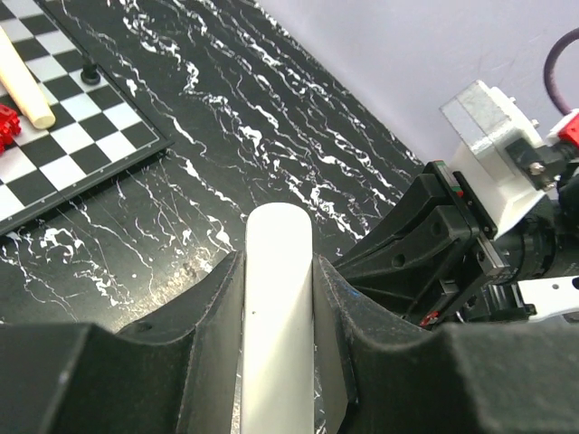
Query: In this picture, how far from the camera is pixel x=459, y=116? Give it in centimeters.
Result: 17.8 cm
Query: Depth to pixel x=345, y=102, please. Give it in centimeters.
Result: 69.9 cm
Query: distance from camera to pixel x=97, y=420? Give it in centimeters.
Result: 3.5 cm
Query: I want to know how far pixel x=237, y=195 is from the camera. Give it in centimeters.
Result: 51.7 cm
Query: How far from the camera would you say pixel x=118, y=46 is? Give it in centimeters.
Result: 54.7 cm
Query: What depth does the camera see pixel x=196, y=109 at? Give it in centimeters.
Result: 55.4 cm
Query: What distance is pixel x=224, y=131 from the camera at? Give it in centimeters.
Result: 55.6 cm
